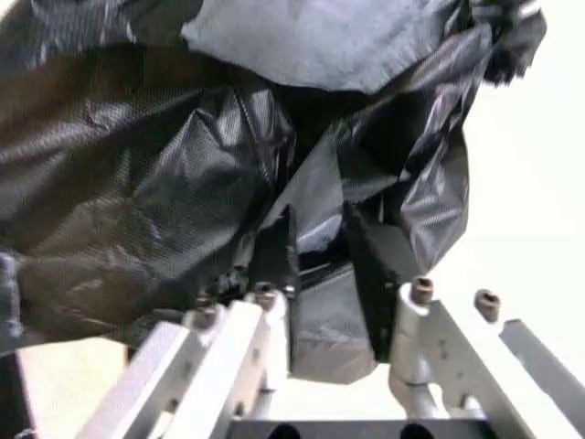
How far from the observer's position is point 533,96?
0.287 metres

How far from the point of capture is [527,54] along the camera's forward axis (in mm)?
252

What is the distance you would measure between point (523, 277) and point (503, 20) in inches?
7.18

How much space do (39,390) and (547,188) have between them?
1.797ft

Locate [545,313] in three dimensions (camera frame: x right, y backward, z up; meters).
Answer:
(0.255, -0.291, -0.068)

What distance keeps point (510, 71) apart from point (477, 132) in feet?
0.169

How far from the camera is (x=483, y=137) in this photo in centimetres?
29.1

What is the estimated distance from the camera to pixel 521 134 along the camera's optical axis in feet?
0.947

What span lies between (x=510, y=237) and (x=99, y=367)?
43.6cm

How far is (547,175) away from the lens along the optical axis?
28.8 cm

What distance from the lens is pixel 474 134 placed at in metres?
0.292

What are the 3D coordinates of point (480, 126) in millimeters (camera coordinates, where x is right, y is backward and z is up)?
(190, -291, 71)

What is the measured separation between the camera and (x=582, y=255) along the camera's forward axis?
289 millimetres

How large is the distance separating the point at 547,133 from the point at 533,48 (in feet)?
0.235

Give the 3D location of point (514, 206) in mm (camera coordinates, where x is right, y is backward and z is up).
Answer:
(223, -291, 12)

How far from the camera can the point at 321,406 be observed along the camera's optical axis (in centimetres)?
30.7

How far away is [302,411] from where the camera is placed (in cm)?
30.8

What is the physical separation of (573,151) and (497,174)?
74 millimetres
